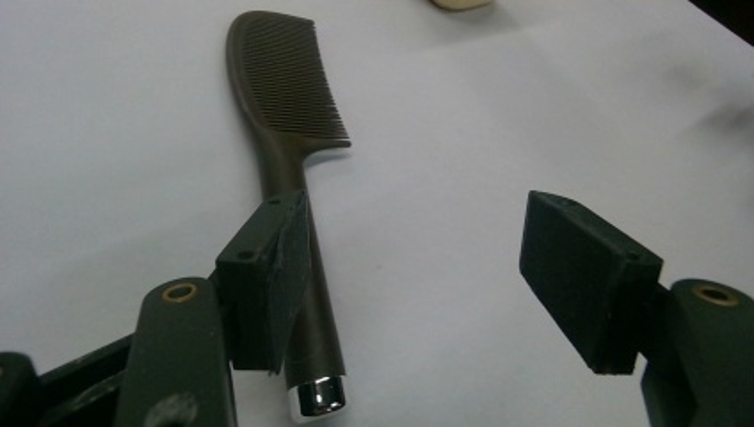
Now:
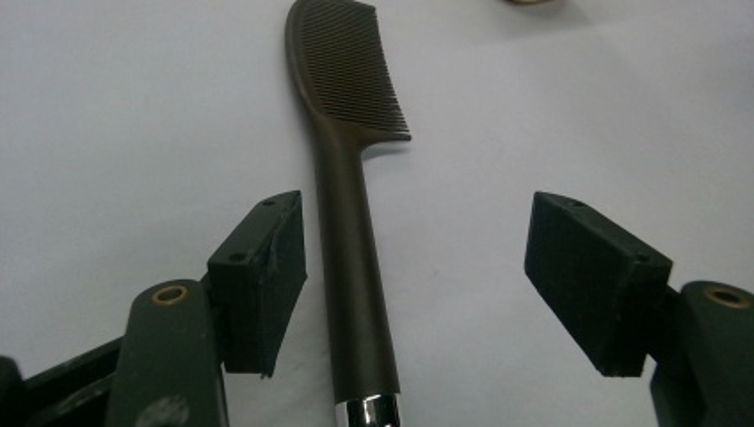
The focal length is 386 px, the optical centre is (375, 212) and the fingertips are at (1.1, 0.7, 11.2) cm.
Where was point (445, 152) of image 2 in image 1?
[384, 155]
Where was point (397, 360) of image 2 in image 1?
[343, 346]
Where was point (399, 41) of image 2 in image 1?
[336, 50]
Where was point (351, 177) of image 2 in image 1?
[294, 185]
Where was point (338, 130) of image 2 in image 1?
[281, 141]
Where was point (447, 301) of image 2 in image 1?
[391, 291]
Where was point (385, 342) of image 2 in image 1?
[330, 331]
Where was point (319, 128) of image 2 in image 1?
[262, 141]
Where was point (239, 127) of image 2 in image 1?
[185, 144]
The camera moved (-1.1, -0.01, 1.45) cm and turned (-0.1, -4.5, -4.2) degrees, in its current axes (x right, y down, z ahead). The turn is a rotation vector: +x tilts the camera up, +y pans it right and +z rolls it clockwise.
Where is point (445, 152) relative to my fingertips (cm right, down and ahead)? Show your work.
Match in image 1: (384, 155)
Lens distortion: small
Corrected for the turn = (384, 155) rotated by (0.1, 4.5, 4.2) degrees = (419, 156)
Disparity in x = 419 - 445 = -26 px
Pixels from centre = 419 - 375 = 44 px
Depth = (focal length * move right - pixels from centre * move ahead) / disparity = (386 * (-1.1) - 44 * 1.45) / (-26) = (-424.6 - 63.8) / (-26) = -488.4 / (-26) = 18.8 cm
Right of the camera = (x - centre x) * depth / focal length = (445 - 375) * 18.8 / 386 = 3.4 cm
Down from the camera = (y - centre y) * depth / focal length = (152 - 212) * 18.8 / 386 = -2.9 cm
From the fingertips = (right, down, depth) - fingertips = (3.4, -2.9, 18.8) - (1.1, 0.7, 11.2) = (2.3, -3.6, 7.6) cm
Between the fingers? no
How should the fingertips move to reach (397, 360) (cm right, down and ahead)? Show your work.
Match in image 1: (343, 346)
Lens distortion: small
Corrected for the turn = (343, 346) rotated by (0.1, 4.5, 4.2) degrees = (364, 343)
Disparity in x = 364 - 397 = -33 px
Pixels from centre = 364 - 375 = -11 px
Depth = (focal length * move right - pixels from centre * move ahead) / disparity = (386 * (-1.1) - (-11) * 1.45) / (-33) = (-424.6 - (-15.95)) / (-33) = -408.65 / (-33) = 12.4 cm
Right of the camera = (x - centre x) * depth / focal length = (397 - 375) * 12.4 / 386 = 0.7 cm
Down from the camera = (y - centre y) * depth / focal length = (360 - 212) * 12.4 / 386 = 4.8 cm
From the fingertips = (right, down, depth) - fingertips = (0.7, 4.8, 12.4) - (1.1, 0.7, 11.2) = (-0.4, 4.1, 1.2) cm
Between the fingers? no
